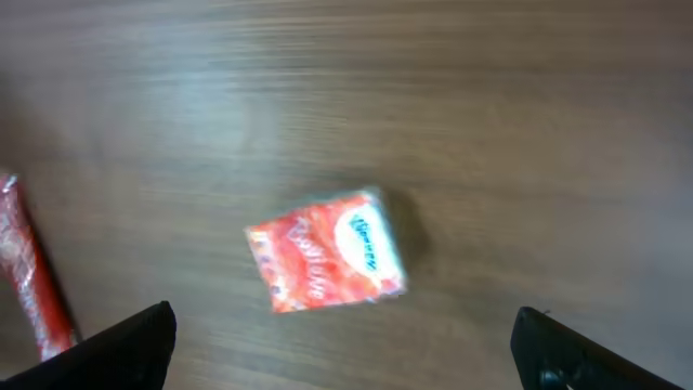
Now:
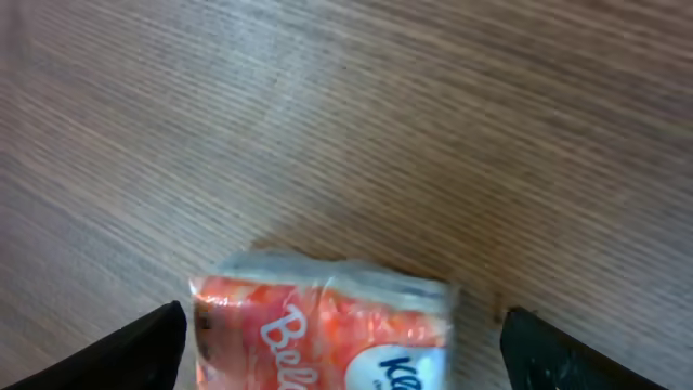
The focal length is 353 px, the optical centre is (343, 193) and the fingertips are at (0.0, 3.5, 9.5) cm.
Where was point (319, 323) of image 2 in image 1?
[313, 220]
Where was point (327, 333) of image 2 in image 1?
[319, 223]
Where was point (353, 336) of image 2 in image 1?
[330, 218]
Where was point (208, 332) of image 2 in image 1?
[262, 248]
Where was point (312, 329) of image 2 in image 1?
[311, 225]
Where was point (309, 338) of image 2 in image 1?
[311, 230]
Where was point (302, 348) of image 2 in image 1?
[309, 236]
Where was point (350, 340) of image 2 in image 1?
[329, 221]
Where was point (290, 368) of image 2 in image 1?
[307, 249]
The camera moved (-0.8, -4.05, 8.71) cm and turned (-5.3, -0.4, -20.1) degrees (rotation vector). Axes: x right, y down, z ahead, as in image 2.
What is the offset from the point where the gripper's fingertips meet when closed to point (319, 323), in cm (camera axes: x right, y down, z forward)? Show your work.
In image 1: (313, 220)
Lens distortion: small
Corrected for the turn = (313, 220) rotated by (5.3, 0.4, 20.1) degrees = (314, 176)
Shift in y = 176 - 323 = -147 px
Pixels from centre = 176 - 193 = -17 px
Depth = (focal length * move down - pixels from centre * move ahead) / shift = (353 * (-4.05) - (-17) * 8.71) / (-147) = (-1429.65 - (-148.07)) / (-147) = -1281.58 / (-147) = 8.7 cm
Right of the camera = (x - centre x) * depth / focal length = (319 - 343) * 8.7 / 353 = -0.6 cm
Down from the camera = (y - centre y) * depth / focal length = (323 - 193) * 8.7 / 353 = 3.2 cm
From the fingertips = (right, down, depth) - fingertips = (-0.6, 3.2, 8.7) - (0.0, 3.5, 9.5) = (-0.6, -0.3, -0.8) cm
Between the fingers? yes
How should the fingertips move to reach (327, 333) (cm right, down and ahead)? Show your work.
In image 1: (319, 223)
Lens distortion: small
Corrected for the turn = (319, 223) rotated by (5.3, 0.4, 20.1) degrees = (318, 181)
Shift in y = 181 - 333 = -152 px
Pixels from centre = 181 - 193 = -12 px
Depth = (focal length * move down - pixels from centre * move ahead) / shift = (353 * (-4.05) - (-12) * 8.71) / (-152) = (-1429.65 - (-104.52)) / (-152) = -1325.13 / (-152) = 8.7 cm
Right of the camera = (x - centre x) * depth / focal length = (327 - 343) * 8.7 / 353 = -0.4 cm
Down from the camera = (y - centre y) * depth / focal length = (333 - 193) * 8.7 / 353 = 3.5 cm
From the fingertips = (right, down, depth) - fingertips = (-0.4, 3.5, 8.7) - (0.0, 3.5, 9.5) = (-0.4, 0.0, -0.8) cm
Between the fingers? yes
